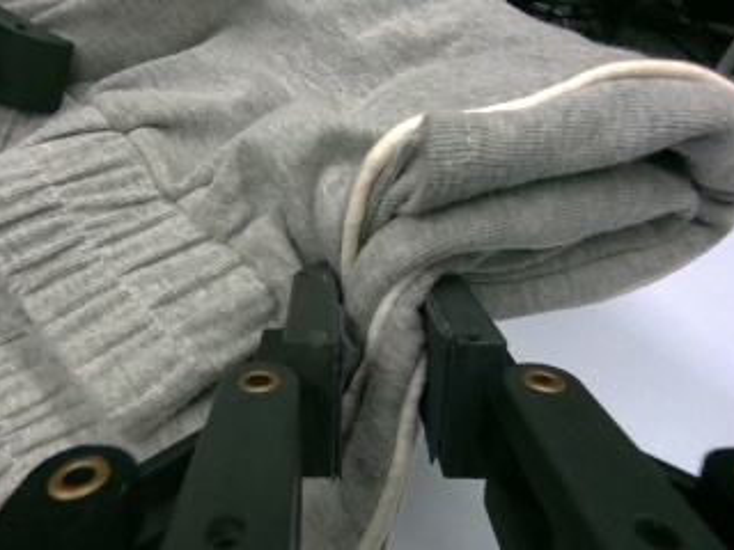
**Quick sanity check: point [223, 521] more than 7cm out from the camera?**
No

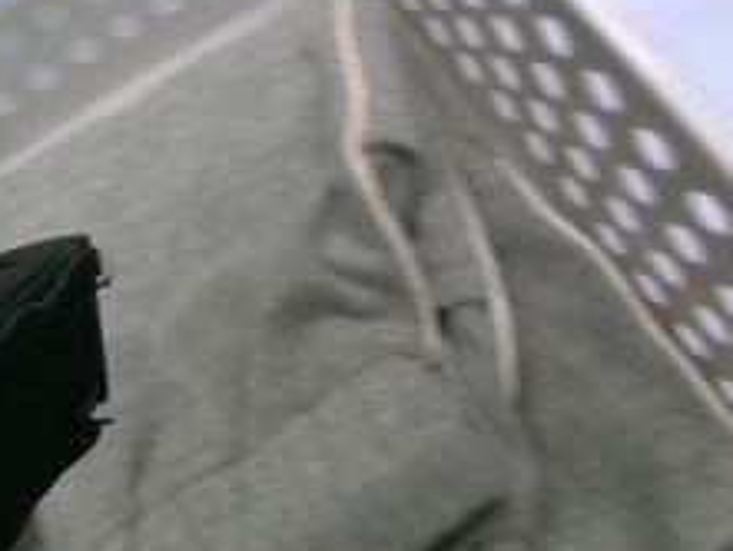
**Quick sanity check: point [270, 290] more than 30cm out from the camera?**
No

